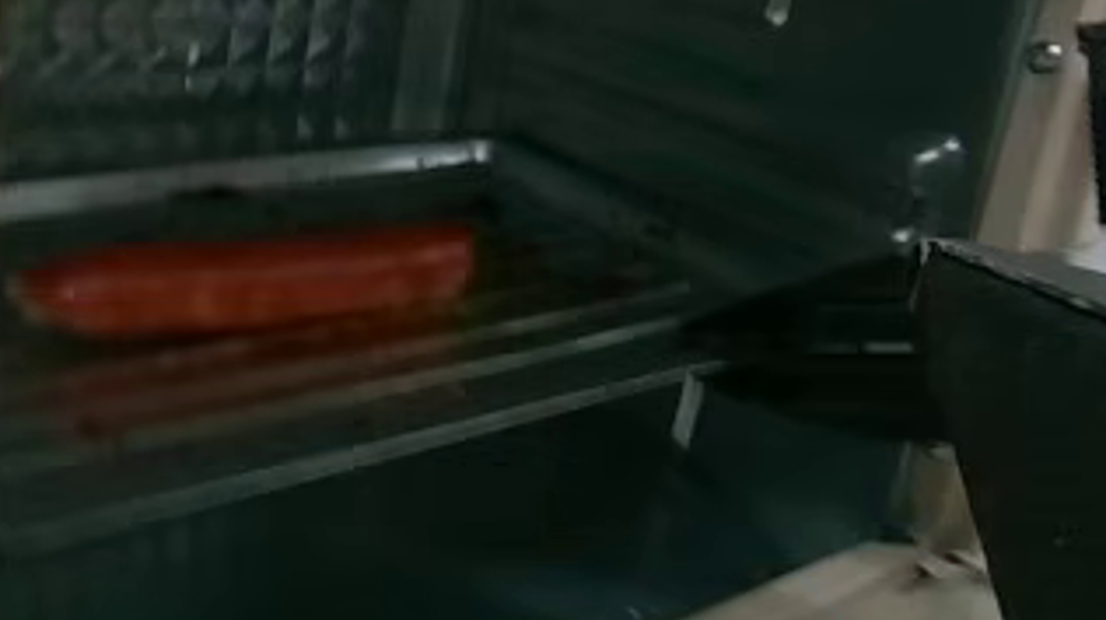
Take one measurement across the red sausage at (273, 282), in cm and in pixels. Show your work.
Real span ≈ 12.6 cm
Endpoints: (16, 300), (473, 269)
Apparent span = sqrt((473 - 16)^2 + (300 - 269)^2) = 458 px
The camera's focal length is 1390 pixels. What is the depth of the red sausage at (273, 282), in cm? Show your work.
Distance from the camera = focal length * real span / apparent span = 1390 * 12.6 / 458 = 38.2 cm
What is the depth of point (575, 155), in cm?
46.4
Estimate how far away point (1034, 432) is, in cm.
8.6
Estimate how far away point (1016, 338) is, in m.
0.089
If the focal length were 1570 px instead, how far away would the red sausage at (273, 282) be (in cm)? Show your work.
Distance from the camera = focal length * real span / apparent span = 1570 * 12.6 / 458 = 43.2 cm
